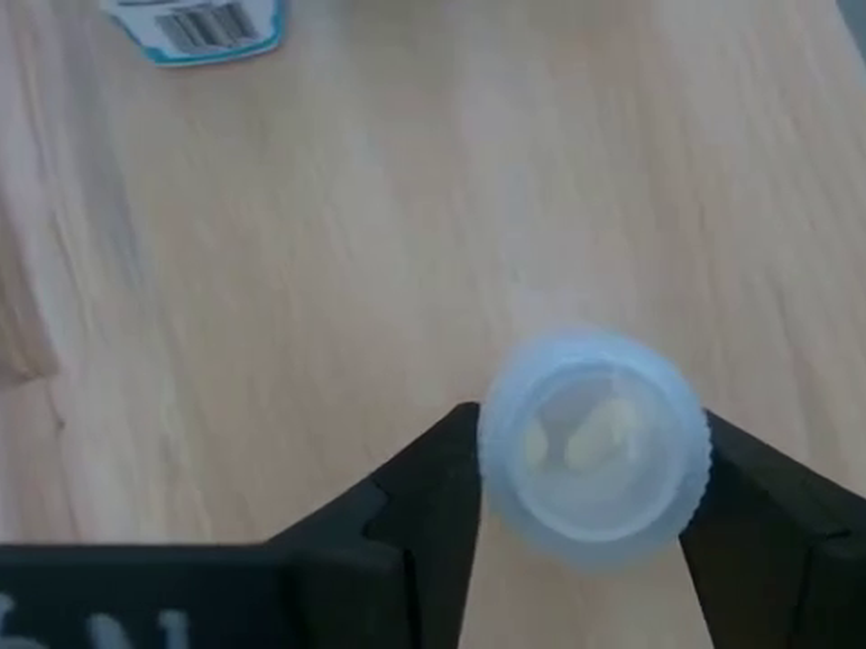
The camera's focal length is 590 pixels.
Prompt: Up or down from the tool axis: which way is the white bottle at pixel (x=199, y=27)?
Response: Up.

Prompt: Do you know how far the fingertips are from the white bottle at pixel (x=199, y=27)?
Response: 0.131 meters.

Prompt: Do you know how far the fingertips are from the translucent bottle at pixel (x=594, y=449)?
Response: 0.033 meters.

